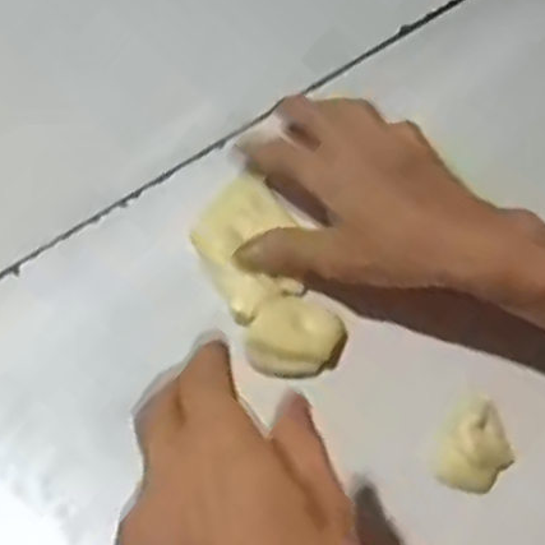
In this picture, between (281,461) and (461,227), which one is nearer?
(281,461)

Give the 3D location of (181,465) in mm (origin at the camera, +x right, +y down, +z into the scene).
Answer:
(-30, 64, 305)

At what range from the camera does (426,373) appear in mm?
466

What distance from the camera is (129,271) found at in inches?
22.78

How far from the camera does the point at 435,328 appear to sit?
46.9cm

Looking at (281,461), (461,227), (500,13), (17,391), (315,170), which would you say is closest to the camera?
(281,461)

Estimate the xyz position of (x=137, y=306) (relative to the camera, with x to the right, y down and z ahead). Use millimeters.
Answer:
(-86, 21, 575)

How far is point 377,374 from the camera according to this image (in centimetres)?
46.9

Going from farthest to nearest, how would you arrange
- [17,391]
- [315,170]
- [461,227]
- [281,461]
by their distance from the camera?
[17,391], [315,170], [461,227], [281,461]

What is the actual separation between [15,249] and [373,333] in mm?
242

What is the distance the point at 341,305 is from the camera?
480 millimetres

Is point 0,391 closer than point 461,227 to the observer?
No

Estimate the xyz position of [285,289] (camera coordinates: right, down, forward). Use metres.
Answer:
(0.007, 0.009, 0.484)

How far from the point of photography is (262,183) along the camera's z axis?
501 mm

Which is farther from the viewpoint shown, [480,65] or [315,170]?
[480,65]

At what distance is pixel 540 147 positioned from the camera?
629mm

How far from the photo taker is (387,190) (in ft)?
1.432

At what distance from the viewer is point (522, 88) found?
2.034 ft

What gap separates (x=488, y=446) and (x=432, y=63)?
31.8cm

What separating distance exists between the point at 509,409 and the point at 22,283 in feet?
0.962

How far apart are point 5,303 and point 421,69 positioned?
1.114 feet

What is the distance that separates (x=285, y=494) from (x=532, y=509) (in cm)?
19.6
